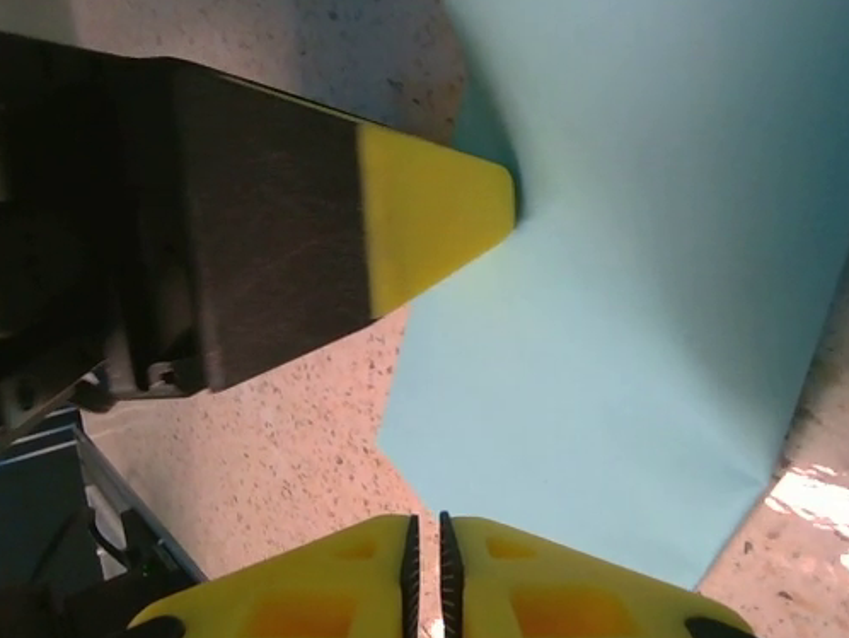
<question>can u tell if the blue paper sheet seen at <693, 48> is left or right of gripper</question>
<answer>Right</answer>
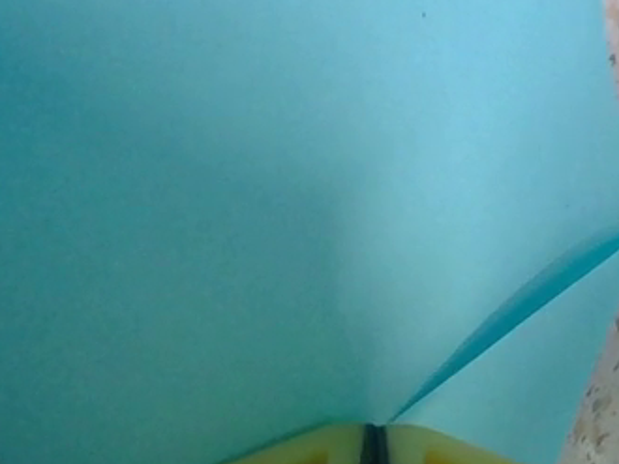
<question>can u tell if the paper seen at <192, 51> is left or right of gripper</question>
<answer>Left</answer>
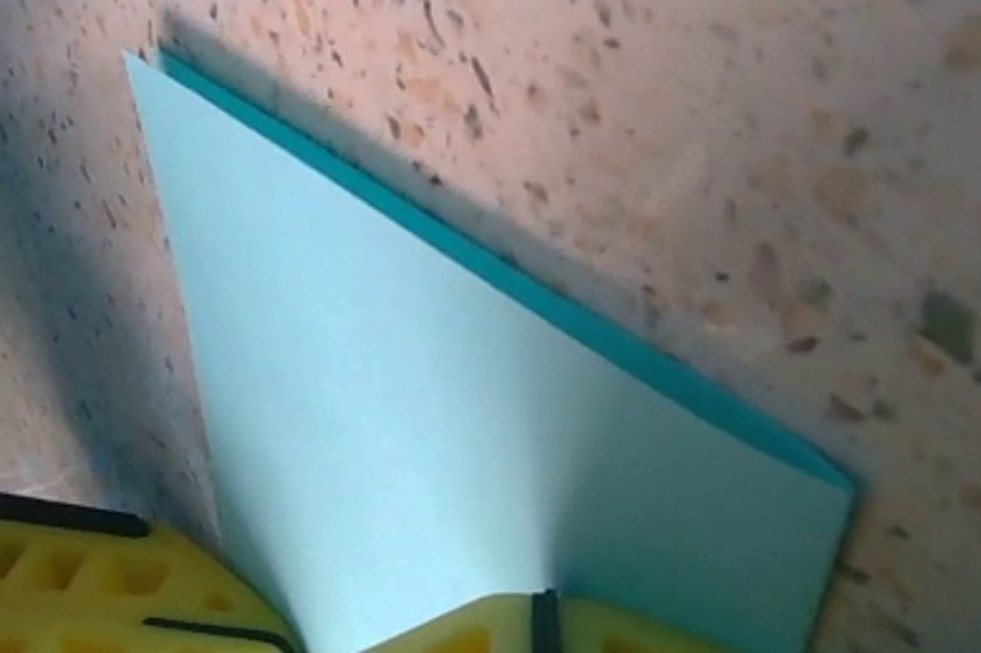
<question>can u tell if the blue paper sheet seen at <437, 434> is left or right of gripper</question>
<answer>Left</answer>
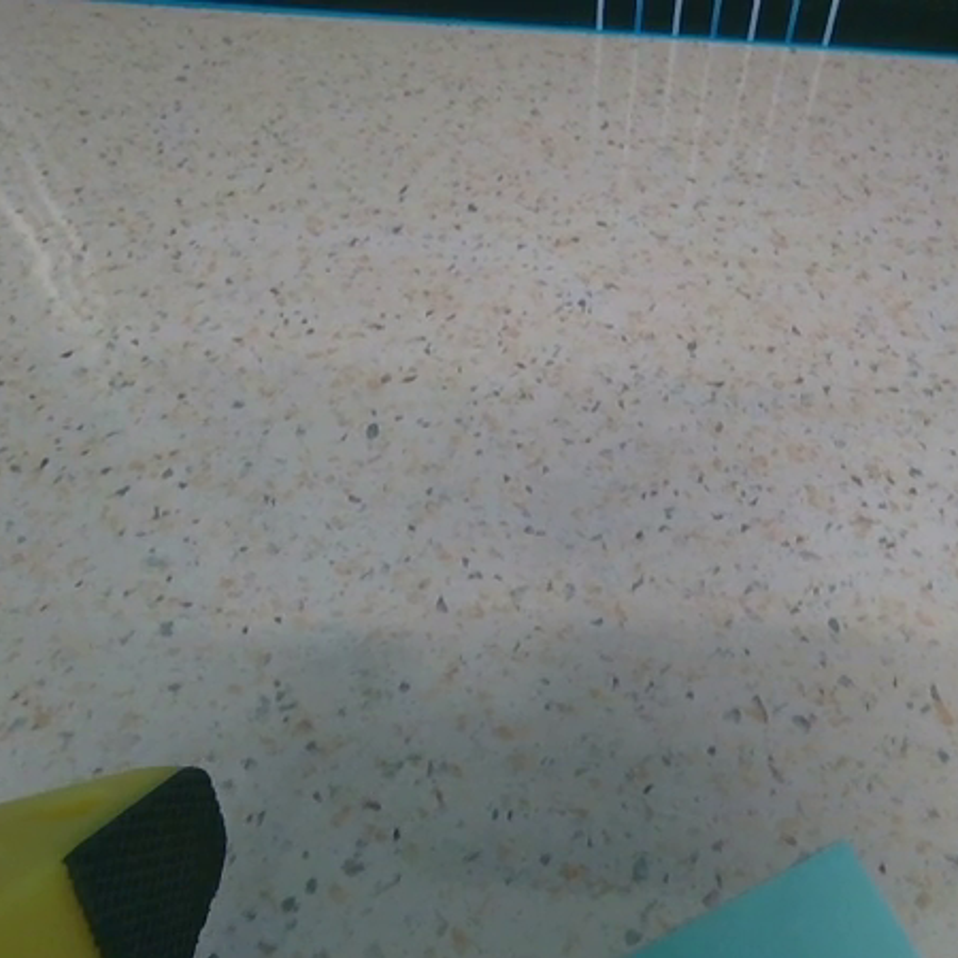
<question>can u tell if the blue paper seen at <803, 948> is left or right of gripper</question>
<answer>Right</answer>
